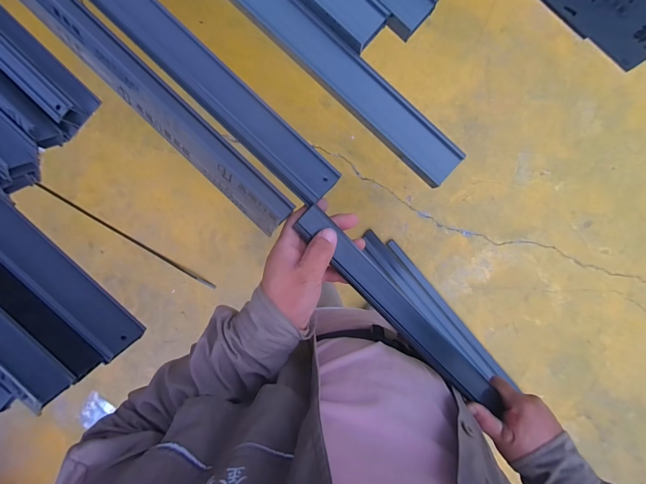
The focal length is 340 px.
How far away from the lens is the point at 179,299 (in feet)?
4.744

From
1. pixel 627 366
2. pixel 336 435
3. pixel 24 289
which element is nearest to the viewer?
pixel 336 435

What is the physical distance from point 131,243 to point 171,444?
1.443 meters

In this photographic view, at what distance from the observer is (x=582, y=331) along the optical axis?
55.83 inches

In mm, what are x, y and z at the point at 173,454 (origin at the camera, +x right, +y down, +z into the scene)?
(-114, 162, 257)

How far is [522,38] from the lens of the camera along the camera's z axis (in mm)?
1382

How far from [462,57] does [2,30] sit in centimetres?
152.6

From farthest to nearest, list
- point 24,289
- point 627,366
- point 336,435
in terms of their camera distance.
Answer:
point 627,366 > point 24,289 > point 336,435

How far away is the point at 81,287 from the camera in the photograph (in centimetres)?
38.1

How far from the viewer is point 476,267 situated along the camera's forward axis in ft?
4.742

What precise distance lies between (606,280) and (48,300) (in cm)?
182.7

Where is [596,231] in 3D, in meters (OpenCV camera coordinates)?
(1.154, -0.045, 1.425)

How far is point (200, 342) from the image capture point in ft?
1.151

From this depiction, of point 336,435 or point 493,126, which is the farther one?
point 493,126

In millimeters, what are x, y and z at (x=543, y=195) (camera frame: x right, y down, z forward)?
(957, -200, 1466)

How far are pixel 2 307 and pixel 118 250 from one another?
1.299m

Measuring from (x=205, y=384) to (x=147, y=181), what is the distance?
4.486ft

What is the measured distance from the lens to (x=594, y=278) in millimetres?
1417

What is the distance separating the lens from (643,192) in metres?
1.396

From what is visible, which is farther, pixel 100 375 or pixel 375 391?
pixel 100 375

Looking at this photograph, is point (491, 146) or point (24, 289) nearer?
point (24, 289)

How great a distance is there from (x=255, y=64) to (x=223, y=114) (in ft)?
4.155

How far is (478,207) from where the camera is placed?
1443 mm
